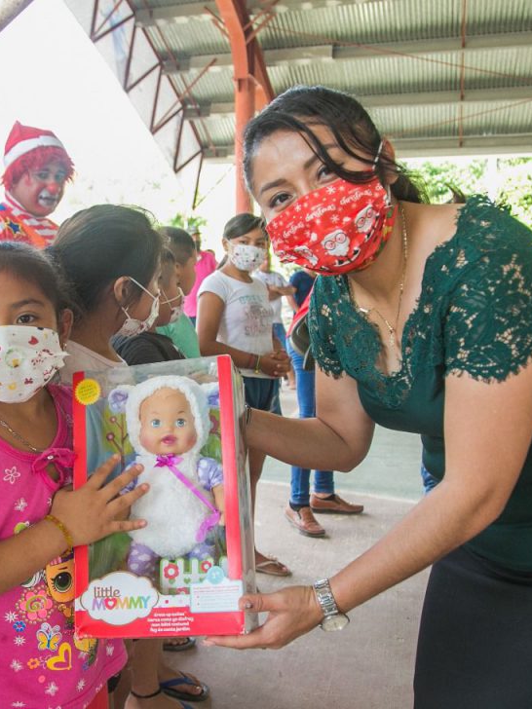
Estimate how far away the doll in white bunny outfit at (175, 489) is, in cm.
111.4
